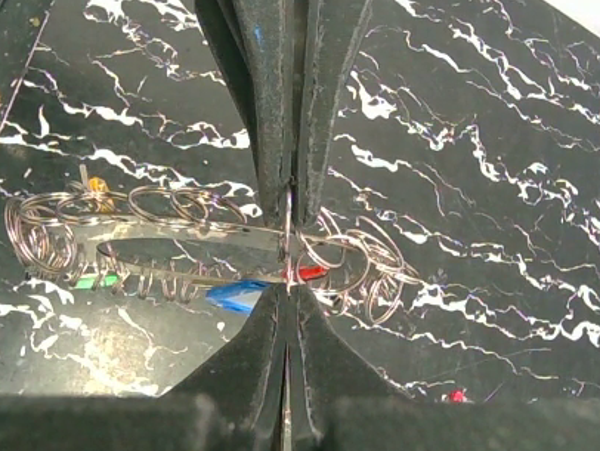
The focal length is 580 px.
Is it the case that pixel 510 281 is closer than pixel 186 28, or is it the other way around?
pixel 186 28

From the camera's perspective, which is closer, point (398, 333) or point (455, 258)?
point (398, 333)

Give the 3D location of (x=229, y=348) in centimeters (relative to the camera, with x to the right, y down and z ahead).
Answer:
(-1.2, 2.1, 10.0)

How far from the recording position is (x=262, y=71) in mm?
133

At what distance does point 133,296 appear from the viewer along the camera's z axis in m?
0.429

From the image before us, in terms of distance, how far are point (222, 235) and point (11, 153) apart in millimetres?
164

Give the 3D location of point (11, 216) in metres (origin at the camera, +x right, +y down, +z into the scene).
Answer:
(-0.199, -0.006, 0.394)

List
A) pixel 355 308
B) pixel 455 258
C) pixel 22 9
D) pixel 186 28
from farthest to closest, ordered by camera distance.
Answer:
pixel 455 258 > pixel 355 308 > pixel 186 28 > pixel 22 9

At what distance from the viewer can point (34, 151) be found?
41.3 centimetres

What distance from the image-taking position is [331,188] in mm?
521

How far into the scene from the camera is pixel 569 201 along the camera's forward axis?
662 mm

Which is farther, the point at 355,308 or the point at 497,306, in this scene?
the point at 497,306

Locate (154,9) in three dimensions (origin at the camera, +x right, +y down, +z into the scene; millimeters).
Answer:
(-119, -177, 470)

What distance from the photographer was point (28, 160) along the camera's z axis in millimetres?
410

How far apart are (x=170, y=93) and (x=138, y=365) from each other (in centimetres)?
21.3

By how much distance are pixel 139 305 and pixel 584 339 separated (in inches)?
19.10

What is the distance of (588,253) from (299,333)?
0.648m

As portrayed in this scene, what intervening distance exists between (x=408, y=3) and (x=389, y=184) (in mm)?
197

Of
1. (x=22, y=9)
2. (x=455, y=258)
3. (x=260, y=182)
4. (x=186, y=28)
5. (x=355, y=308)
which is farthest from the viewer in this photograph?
(x=455, y=258)

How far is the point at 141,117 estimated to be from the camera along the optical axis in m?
0.452

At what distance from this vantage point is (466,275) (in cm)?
57.6

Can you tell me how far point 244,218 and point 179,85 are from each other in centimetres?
12.0

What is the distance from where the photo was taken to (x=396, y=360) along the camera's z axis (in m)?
0.524
